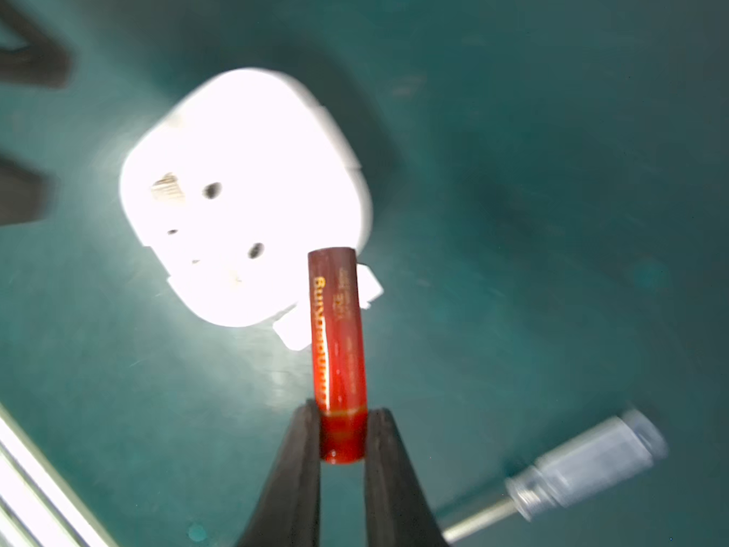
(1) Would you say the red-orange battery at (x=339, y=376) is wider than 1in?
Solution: Nope
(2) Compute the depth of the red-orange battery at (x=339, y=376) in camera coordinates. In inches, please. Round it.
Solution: 4in
